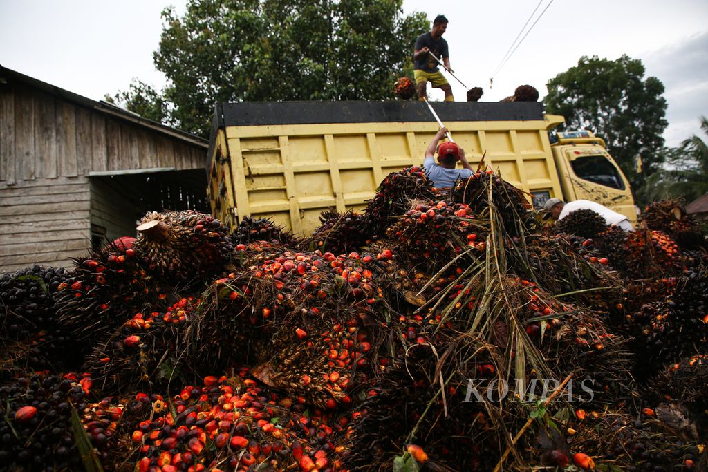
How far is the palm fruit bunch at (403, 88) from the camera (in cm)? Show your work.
Edges: (404, 76), (404, 100)
Actual span: about 30.2 cm
Span in the image = 100 - 76 = 24 px
Focal length: about 450 px
Distance = focal length * actual span / span in the image = 450 * 30.2 / 24 = 566.2 cm
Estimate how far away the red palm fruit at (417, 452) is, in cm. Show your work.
Edges: (407, 445), (425, 462)
Actual span: about 8.7 cm
Span in the image = sqrt((425 - 407)^2 + (462 - 445)^2) = 25 px
Distance = focal length * actual span / span in the image = 450 * 8.7 / 25 = 156.6 cm
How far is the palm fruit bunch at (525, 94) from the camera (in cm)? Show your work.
Edges: (513, 94), (538, 94)
Actual span: about 36.7 cm
Span in the image = 538 - 513 = 25 px
Distance = focal length * actual span / span in the image = 450 * 36.7 / 25 = 660.6 cm
